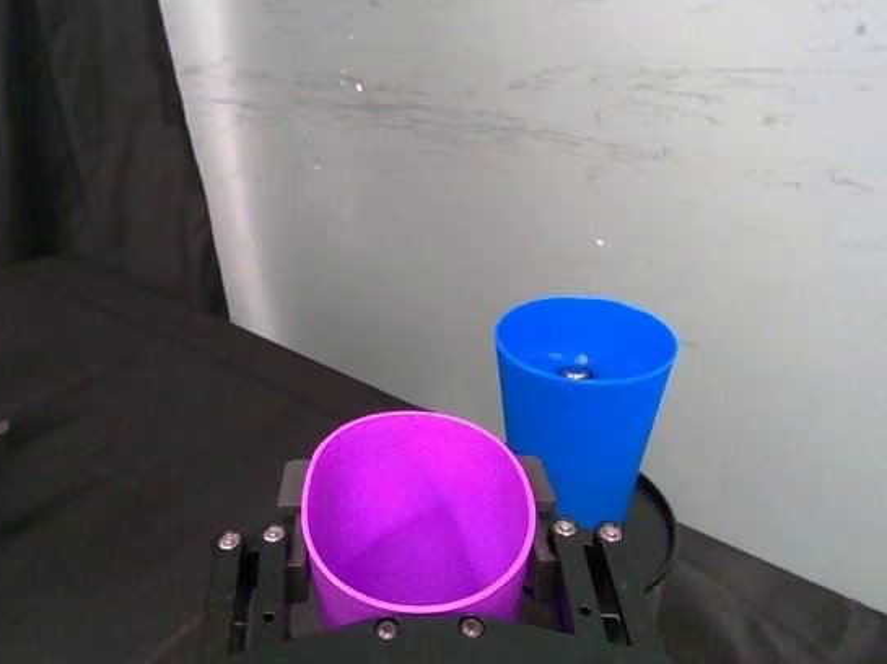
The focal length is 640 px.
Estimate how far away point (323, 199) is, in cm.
91.6
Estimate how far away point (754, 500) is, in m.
0.65
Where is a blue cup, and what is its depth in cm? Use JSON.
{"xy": [585, 362], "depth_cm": 26.3}
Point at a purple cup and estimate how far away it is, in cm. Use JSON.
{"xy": [419, 508], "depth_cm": 17.0}
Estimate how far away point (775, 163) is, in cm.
53.5
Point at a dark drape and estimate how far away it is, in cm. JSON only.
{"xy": [17, 122], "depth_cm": 77.5}
